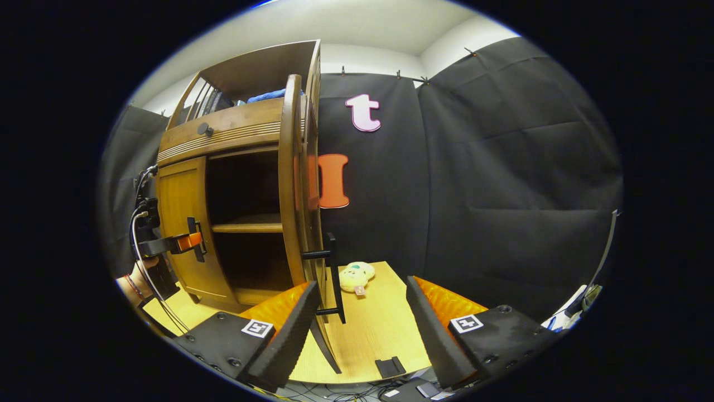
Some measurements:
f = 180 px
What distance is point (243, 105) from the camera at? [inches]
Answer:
13.8 in
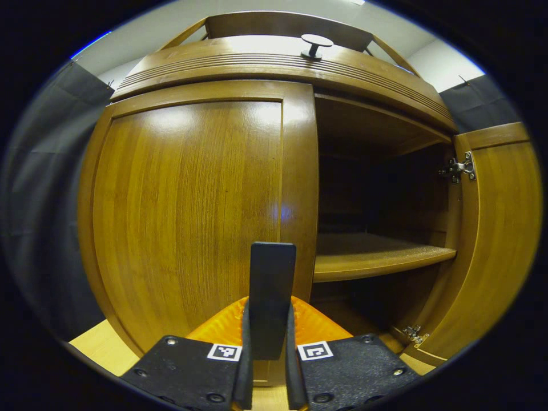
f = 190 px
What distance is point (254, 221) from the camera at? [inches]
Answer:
6.0 in
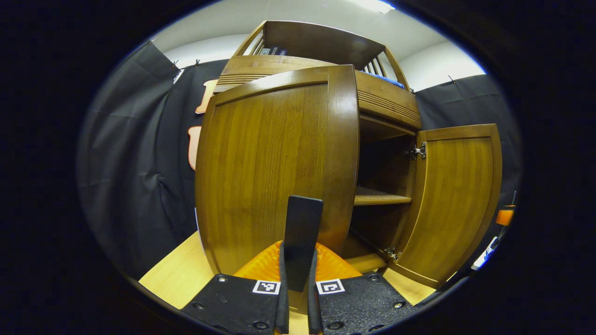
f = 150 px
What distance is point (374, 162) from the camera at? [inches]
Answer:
22.4 in
